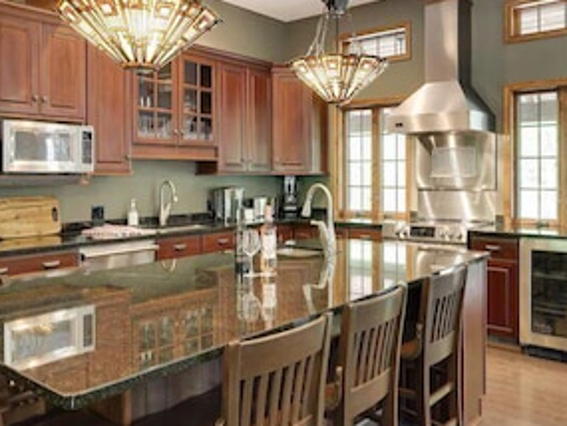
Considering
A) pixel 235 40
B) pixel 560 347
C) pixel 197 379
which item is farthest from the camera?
pixel 235 40

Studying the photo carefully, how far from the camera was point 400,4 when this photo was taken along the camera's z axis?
5563 millimetres

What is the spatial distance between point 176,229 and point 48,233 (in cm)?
97

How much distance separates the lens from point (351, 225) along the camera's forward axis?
5.69m

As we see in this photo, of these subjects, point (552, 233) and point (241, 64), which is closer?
point (552, 233)

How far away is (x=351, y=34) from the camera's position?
19.6 ft

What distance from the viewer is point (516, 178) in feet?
16.1

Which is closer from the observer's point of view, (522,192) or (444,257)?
(444,257)

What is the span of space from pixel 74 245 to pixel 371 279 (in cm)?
238

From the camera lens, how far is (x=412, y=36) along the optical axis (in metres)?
5.50

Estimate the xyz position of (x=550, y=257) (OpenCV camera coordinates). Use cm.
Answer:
(208, 34, 424)

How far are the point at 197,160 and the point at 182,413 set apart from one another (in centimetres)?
391

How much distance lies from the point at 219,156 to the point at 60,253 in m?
2.04

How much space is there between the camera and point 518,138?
16.1 feet

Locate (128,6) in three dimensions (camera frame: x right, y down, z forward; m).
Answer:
(-0.61, -0.81, 2.16)

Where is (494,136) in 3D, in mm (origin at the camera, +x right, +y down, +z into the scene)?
(1951, -715, 4977)

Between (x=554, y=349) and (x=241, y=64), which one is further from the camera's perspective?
(x=241, y=64)

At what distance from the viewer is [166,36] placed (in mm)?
2293

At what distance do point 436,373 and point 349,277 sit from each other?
2.90ft

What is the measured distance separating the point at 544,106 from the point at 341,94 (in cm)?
227

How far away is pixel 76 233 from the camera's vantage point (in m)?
4.39

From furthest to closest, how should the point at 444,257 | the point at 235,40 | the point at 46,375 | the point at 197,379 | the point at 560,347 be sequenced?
the point at 235,40, the point at 560,347, the point at 444,257, the point at 197,379, the point at 46,375

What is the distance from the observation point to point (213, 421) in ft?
5.83
